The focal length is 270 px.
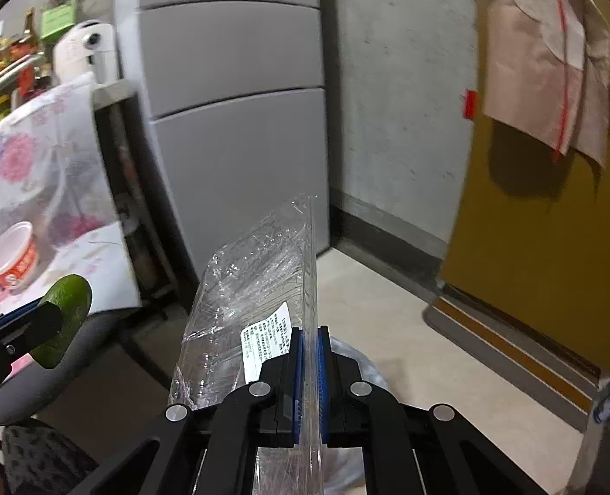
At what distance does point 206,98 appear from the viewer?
1.661 feet

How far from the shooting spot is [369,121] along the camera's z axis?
0.759 m

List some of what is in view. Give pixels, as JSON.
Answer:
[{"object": "mustard door", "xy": [558, 243]}, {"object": "clear plastic tray", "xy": [257, 304]}, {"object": "avocado", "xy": [65, 319]}]

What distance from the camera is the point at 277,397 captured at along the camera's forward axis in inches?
2.92

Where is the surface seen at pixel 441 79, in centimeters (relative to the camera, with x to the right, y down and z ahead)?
(34.3, -44.2, 52.5)

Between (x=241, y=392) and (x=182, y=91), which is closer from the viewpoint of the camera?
(x=241, y=392)

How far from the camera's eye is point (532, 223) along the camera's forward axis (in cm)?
45.7

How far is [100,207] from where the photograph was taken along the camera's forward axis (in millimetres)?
447

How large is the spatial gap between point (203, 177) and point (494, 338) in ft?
3.058

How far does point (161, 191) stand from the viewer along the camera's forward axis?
59.3 cm

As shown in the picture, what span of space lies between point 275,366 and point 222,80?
2.045 feet

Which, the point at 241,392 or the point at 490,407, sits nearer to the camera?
the point at 241,392

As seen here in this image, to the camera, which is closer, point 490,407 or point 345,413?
point 345,413

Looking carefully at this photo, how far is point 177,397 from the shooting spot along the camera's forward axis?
15.6cm

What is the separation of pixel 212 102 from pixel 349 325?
0.701 m

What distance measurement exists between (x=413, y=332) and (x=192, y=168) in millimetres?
737

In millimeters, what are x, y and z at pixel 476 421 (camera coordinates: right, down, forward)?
(434, 425, 464)

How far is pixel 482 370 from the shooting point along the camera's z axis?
57.8 cm
